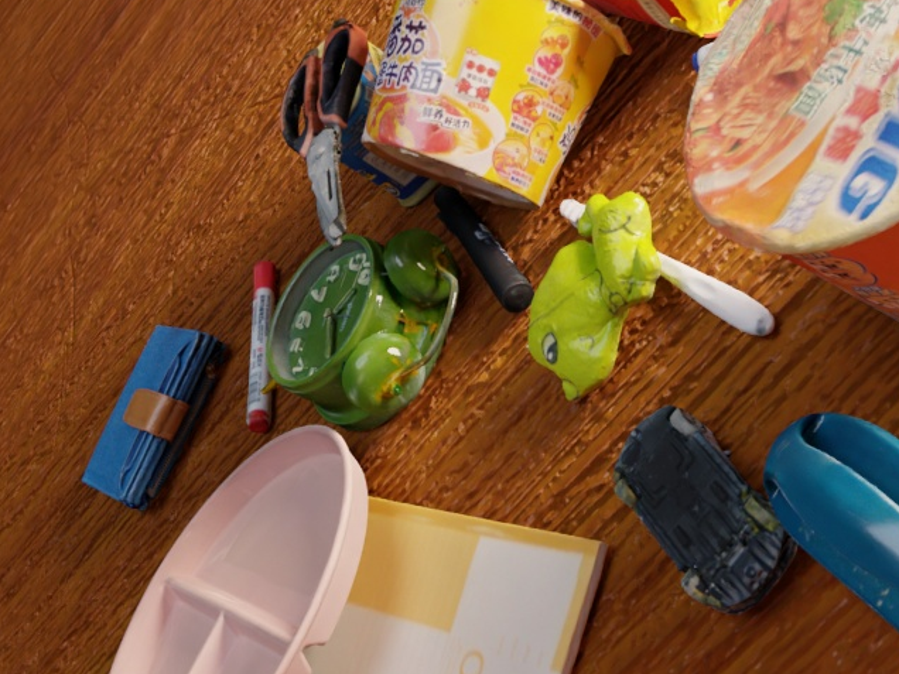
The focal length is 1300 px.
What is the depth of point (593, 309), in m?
0.64
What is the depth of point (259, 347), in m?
0.89
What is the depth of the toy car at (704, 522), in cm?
55.0
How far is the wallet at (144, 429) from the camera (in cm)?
95.0
